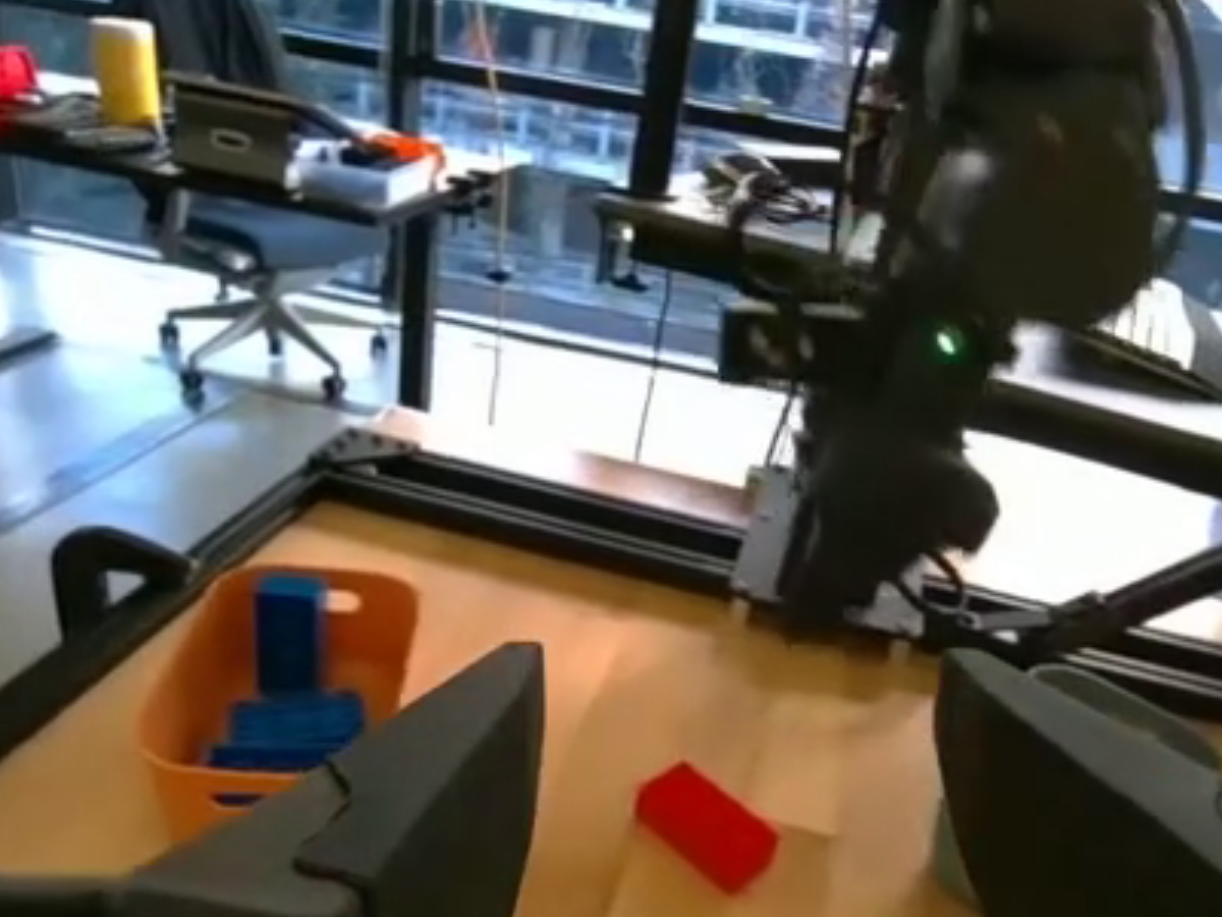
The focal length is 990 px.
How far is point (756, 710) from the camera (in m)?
0.578
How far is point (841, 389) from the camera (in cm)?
40.2
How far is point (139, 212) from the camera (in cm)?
357.7
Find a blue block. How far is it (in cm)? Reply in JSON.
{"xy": [288, 603], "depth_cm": 49.6}
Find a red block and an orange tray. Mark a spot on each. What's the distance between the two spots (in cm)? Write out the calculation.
Red block: at (695, 817), depth: about 47.1 cm
Orange tray: at (206, 680), depth: about 48.5 cm
Offset in the image plane: about 24.8 cm
Depth offset = 48.5 - 47.1 = 1.4 cm
Straight-line distance = sqrt(offset in the image plane^2 + depth offset^2) = sqrt(24.8^2 + 1.4^2) = 24.8 cm
